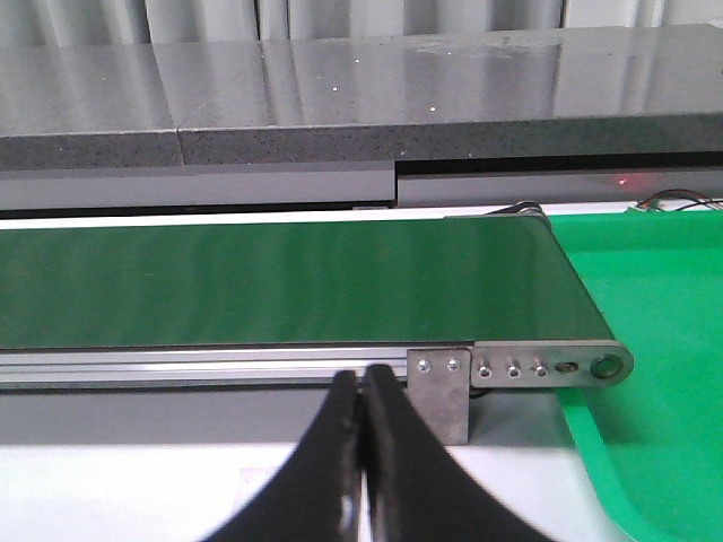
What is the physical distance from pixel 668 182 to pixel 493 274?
353 millimetres

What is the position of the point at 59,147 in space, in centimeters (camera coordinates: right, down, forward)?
(-30.5, -11.3, 57.4)

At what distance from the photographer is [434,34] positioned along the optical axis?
110.9cm

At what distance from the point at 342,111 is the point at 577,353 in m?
0.400

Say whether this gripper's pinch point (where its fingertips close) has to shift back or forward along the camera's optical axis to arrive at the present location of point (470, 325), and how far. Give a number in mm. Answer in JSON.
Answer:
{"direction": "forward", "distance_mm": 185}

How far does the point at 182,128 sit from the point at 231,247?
0.235 m

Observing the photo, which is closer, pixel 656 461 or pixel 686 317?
pixel 656 461

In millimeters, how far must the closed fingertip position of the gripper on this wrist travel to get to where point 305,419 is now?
241

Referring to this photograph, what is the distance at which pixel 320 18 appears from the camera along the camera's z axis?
3.603 feet

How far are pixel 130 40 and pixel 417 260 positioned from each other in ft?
3.295

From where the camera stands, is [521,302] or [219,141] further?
[219,141]

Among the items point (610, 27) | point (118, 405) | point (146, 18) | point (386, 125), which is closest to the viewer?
point (118, 405)

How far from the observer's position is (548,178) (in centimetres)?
59.2

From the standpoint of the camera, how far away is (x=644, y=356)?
14.74 inches

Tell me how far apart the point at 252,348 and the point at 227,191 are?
338 mm

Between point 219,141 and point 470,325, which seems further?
point 219,141

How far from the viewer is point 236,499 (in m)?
0.296

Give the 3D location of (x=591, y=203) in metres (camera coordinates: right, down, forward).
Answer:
(0.248, -0.057, 0.595)

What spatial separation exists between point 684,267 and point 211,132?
0.449m

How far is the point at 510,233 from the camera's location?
1.292 feet

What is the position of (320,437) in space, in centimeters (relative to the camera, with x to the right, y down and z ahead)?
(-0.6, 2.7, 8.5)

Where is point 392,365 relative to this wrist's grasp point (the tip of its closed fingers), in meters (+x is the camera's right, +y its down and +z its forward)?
(0.015, 0.025, 0.179)

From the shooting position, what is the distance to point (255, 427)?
340 millimetres

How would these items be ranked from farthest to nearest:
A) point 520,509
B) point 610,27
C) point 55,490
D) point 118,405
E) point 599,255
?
point 610,27 → point 599,255 → point 118,405 → point 55,490 → point 520,509

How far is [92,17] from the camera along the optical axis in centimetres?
112.5

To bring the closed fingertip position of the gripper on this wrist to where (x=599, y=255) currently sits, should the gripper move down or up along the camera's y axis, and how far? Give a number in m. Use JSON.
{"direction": "up", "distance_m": 0.034}

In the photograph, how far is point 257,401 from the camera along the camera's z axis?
36.0 centimetres
